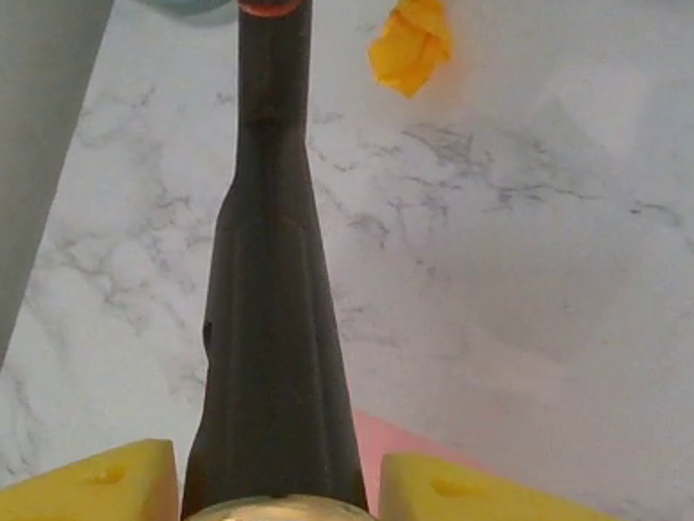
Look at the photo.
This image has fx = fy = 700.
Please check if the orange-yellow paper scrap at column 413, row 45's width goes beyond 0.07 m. Nope
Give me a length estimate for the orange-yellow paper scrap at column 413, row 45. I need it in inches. 2.0 in
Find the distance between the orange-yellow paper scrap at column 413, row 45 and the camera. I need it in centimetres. 33.4 cm
